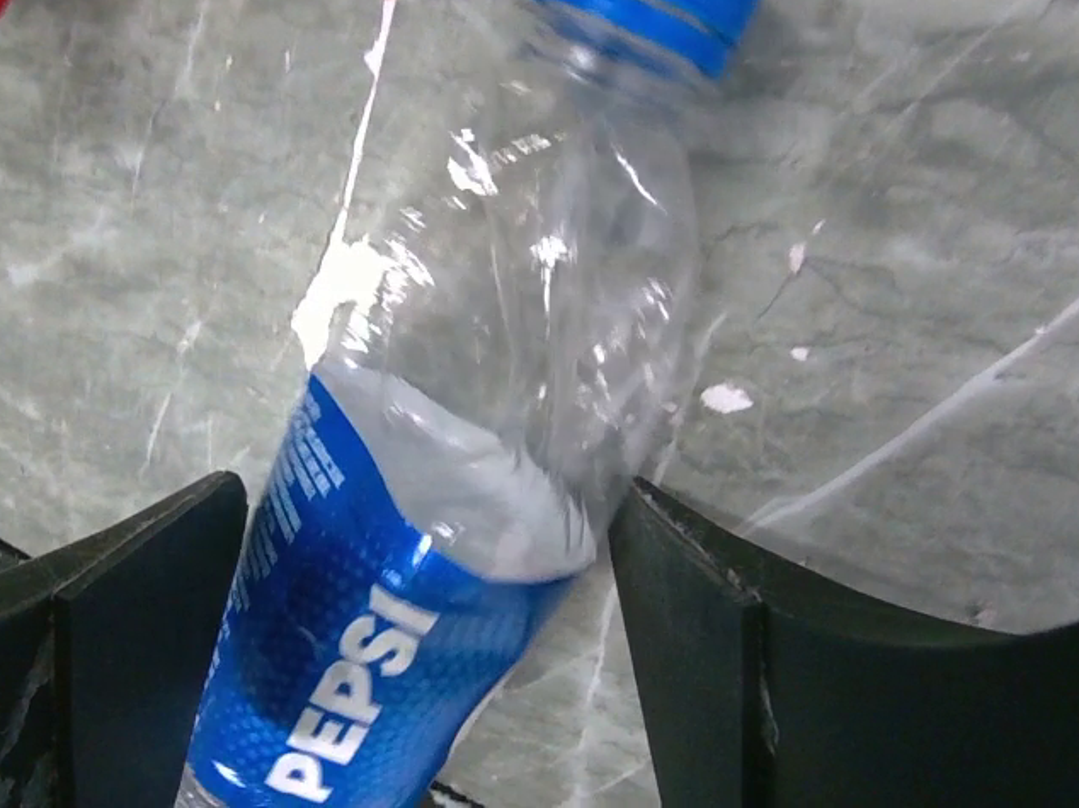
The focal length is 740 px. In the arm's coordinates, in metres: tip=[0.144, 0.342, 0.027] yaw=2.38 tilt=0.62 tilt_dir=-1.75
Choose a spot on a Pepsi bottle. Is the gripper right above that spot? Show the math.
Pepsi bottle: at (400, 638)
Where the gripper would land: (425, 489)
Gap right in the image ~ 0.010 m, after correcting for the viewing angle (in raw pixels, the point is left of the landing spot)
Gap up in the image ~ -0.009 m
Image right, in the arm's axes = (cos(yaw), sin(yaw)) = (cos(2.38), sin(2.38)) = (-0.724, 0.690)
Image up, in the arm's axes = (-sin(yaw), cos(yaw)) = (-0.690, -0.724)
Move = gap right * image right + gap up * image up = 0.010 * (-0.724, 0.690) + (-0.009) * (-0.690, -0.724) = (-0.001, 0.013) m
Target = tip + move = (0.144, 0.342) + (-0.001, 0.013) = (0.143, 0.355) m
Distance to move = sqrt((-0.001)**2 + 0.013**2) = 0.013 m
Lined up (within 0.02 m)? 0.013 < 0.02, so yes
